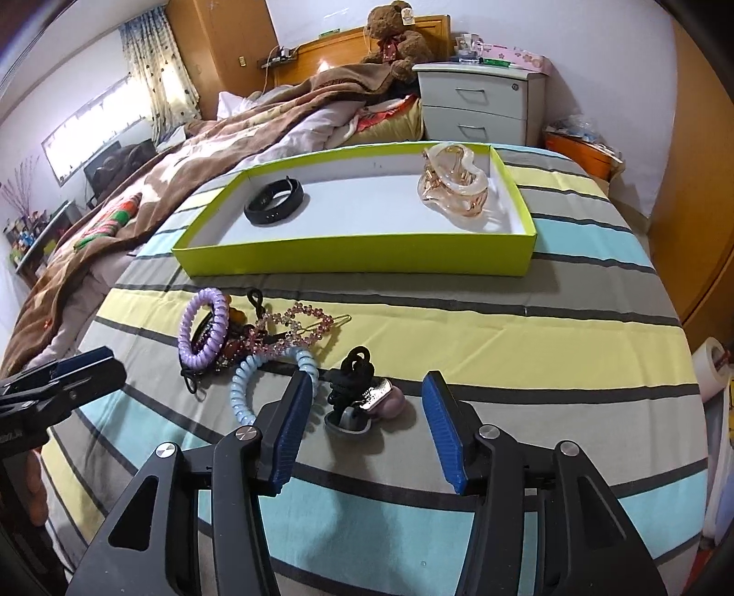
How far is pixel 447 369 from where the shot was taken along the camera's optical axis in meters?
0.134

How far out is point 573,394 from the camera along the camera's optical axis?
0.356ft

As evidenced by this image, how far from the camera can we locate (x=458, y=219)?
20.2cm

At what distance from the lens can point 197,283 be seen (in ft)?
0.714

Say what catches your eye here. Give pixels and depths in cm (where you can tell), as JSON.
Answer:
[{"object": "grey-and-mauve clasp", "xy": [362, 404], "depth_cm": 11.7}, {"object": "striped tabletop", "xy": [550, 348], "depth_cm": 12.7}, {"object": "black band", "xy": [275, 201]}, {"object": "lime-green shallow tray", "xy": [358, 256], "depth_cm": 17.2}, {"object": "pale-blue spiral tie", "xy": [257, 380]}, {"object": "pink flower hairpin", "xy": [302, 321]}]

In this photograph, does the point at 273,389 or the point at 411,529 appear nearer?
the point at 411,529

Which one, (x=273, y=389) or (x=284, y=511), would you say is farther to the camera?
(x=273, y=389)

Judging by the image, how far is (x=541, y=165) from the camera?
0.824ft

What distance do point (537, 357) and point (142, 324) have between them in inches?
12.04

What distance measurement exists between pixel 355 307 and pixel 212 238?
18.3 centimetres

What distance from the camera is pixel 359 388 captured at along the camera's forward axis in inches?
4.73

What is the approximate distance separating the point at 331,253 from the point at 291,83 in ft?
7.111

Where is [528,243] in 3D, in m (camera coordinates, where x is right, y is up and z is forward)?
(0.093, 0.037, 0.139)

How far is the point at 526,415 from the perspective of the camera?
11.0 cm

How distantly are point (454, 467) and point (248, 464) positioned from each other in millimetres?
59

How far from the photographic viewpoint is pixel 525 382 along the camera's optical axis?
0.394 feet

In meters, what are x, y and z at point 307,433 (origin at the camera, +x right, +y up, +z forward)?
(-0.028, -0.061, 0.126)
